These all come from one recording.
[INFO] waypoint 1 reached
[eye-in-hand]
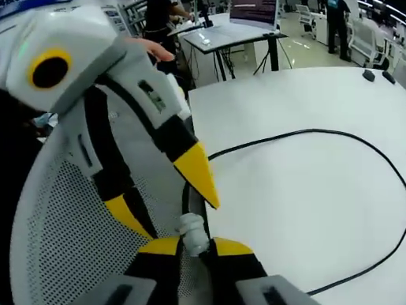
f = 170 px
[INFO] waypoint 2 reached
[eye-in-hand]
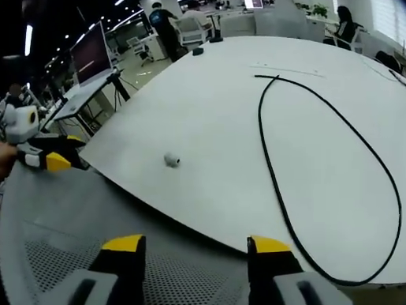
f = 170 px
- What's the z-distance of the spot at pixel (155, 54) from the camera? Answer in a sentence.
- The spot at pixel (155, 54) is at a depth of 358.1 cm.
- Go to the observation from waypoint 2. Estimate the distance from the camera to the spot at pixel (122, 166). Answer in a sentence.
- As far as I can tell, the spot at pixel (122, 166) is 37.2 cm from the camera.
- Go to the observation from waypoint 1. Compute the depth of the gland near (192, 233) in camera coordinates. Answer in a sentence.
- The camera is separated from the gland near (192, 233) by 10.7 cm.
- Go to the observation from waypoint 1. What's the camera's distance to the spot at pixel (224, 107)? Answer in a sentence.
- From where the picture was taken, the spot at pixel (224, 107) is about 42.0 cm away.
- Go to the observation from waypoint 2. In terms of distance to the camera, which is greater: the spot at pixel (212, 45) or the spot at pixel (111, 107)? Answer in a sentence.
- Of the spot at pixel (212, 45) and the spot at pixel (111, 107), the more remote from the camera is the spot at pixel (111, 107).
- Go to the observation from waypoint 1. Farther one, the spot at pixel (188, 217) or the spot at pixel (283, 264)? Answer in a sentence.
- Of the spot at pixel (188, 217) and the spot at pixel (283, 264), the one sitting further away is the spot at pixel (283, 264).
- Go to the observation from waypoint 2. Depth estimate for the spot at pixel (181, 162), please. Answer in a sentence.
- From where the picture was taken, the spot at pixel (181, 162) is about 33.0 cm away.
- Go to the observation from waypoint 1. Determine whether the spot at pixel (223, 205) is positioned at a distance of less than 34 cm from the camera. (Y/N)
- Y.
